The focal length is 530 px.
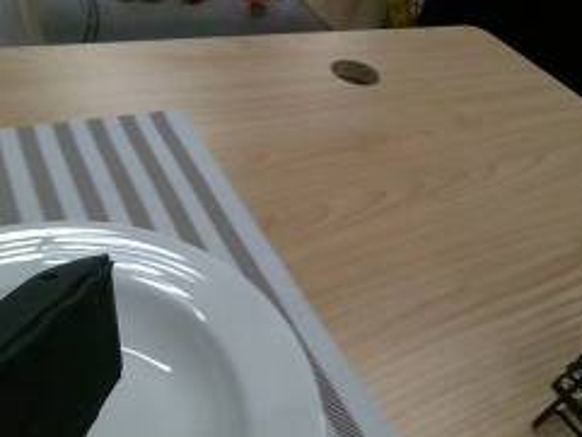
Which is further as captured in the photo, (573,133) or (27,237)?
(573,133)

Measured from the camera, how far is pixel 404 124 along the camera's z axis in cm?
46.0

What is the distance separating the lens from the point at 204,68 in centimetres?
47.3

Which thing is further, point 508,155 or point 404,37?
point 404,37

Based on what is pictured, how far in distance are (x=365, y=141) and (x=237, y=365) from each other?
25.5cm

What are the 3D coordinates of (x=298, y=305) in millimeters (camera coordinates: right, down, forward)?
(4, 49, 292)

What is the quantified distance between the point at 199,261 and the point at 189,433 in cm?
8.0

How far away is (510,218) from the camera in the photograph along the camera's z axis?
386 millimetres

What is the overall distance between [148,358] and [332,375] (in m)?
0.090

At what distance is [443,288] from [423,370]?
6.5cm

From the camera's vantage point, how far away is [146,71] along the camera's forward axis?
0.451m

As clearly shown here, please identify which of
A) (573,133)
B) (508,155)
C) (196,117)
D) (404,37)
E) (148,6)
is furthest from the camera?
(148,6)

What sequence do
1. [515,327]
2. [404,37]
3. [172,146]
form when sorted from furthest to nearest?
[404,37]
[172,146]
[515,327]

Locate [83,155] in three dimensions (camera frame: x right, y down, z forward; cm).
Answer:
(-13.7, -4.1, 35.7)

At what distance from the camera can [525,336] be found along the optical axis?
0.302 meters

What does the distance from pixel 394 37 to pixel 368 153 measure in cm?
24.5

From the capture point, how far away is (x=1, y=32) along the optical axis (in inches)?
72.01

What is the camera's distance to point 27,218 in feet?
1.012

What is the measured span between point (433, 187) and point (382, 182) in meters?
0.041

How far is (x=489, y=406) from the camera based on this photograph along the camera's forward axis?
26.3cm

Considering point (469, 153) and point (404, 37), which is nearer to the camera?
point (469, 153)

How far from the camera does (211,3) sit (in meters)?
2.254

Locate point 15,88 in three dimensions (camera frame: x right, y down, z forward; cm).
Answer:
(-20.4, -9.6, 40.4)
